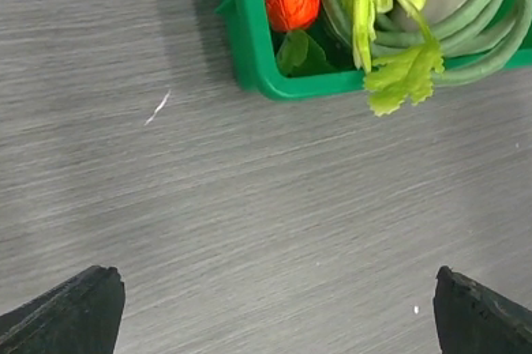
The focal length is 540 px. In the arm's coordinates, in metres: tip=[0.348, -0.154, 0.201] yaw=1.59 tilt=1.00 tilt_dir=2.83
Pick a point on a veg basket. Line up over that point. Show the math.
Veg basket: at (243, 11)
Where the gripper would land: (138, 254)
Offset right in the picture: about 0.040 m
Offset up in the picture: about 0.129 m
Picture right, in the arm's axes = (cos(yaw), sin(yaw)) = (cos(1.59), sin(1.59)) = (-0.019, 1.000)
Picture up, in the arm's axes = (-sin(yaw), cos(yaw)) = (-1.000, -0.019)
Move = offset right * picture right + offset up * picture up = 0.040 * (-0.019, 1.000) + 0.129 * (-1.000, -0.019) = (-0.130, 0.038) m
Target = tip + move = (0.348, -0.154) + (-0.130, 0.038) = (0.218, -0.116) m
Distance to move = sqrt((-0.130)^2 + 0.038^2) = 0.135 m
Lined up to begin with (within 0.02 m)? 0.135 >= 0.02, so no
